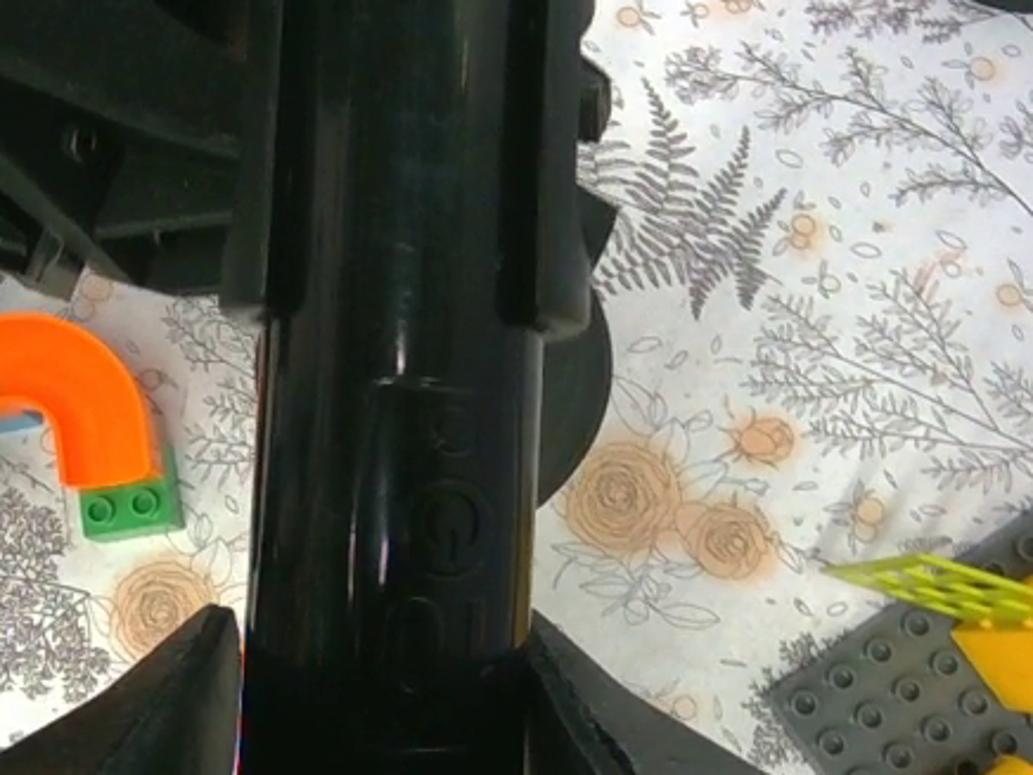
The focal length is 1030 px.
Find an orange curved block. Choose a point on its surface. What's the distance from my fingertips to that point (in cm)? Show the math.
Where the fingertips would meet: at (369, 628), depth ~ 14.9 cm
Orange curved block: at (48, 370), depth ~ 35.3 cm
Ahead = object depth - fingertip depth = 35.3 - 14.9 = 20.4 cm
Right of the fingertips ~ -11.2 cm
Down from the fingertips ~ -6.4 cm
Total distance = sqrt(ahead**2 + right**2 + down**2) = sqrt(20.4**2 + (-11.2)**2 + (-6.4)**2) = 24.1 cm
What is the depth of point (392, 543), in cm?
10.5
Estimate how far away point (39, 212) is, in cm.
16.9
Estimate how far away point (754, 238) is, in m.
0.383
